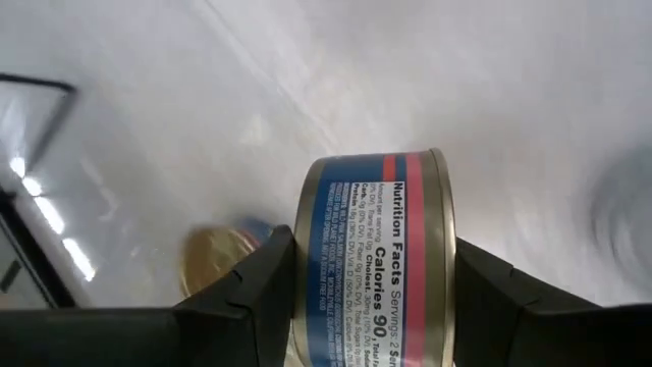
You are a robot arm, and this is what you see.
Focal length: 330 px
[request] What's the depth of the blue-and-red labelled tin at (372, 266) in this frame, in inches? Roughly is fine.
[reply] around 3in
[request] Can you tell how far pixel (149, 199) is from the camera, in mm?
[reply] around 330mm
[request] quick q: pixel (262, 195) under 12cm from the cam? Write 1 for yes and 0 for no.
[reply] 0
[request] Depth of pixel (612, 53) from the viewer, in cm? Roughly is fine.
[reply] around 18cm
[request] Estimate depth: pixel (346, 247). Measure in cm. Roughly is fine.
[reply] around 9cm
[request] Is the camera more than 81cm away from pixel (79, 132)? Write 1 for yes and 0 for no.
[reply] 0
